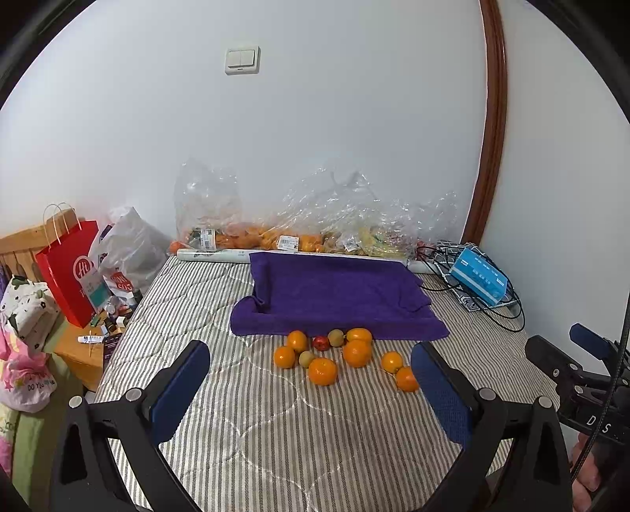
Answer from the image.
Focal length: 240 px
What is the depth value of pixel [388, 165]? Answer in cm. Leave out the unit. 62.4
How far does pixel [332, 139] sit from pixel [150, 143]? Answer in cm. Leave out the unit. 52.3
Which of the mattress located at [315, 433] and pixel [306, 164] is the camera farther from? pixel [306, 164]
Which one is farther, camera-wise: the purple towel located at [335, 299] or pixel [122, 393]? purple towel located at [335, 299]
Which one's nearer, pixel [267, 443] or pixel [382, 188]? pixel [267, 443]
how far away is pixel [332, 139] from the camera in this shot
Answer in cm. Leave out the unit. 57.5
